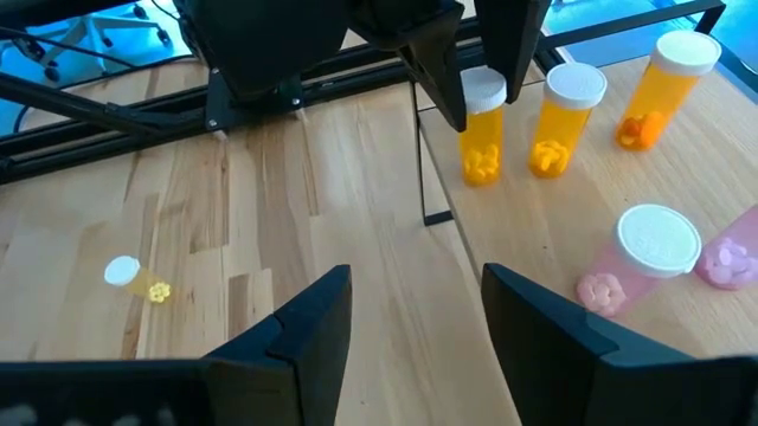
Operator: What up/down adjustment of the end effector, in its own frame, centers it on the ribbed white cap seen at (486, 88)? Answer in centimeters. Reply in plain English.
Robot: The gripper's vertical error to the ribbed white cap seen at (486, 88), expressed in its own frame, is 4.7 centimeters up.
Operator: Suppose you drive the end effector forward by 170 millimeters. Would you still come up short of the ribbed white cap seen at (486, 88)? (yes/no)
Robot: no
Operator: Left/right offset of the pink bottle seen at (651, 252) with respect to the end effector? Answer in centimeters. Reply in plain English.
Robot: The side-to-side move that centers the gripper on the pink bottle seen at (651, 252) is 8.0 centimeters to the right.
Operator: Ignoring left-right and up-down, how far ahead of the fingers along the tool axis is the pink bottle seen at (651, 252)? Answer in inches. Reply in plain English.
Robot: The remaining forward travel before the fingers are even with the pink bottle seen at (651, 252) is 0.9 inches.
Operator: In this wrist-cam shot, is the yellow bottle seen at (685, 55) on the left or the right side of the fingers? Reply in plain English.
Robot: For alignment with the yellow bottle seen at (685, 55), the direction of travel is right.
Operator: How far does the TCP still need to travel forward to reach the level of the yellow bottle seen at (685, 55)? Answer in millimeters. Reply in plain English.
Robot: Looking down the gripper's axis, the fingertips are behind the yellow bottle seen at (685, 55) by 101 millimeters.
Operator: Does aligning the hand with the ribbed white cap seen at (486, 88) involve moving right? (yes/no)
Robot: yes
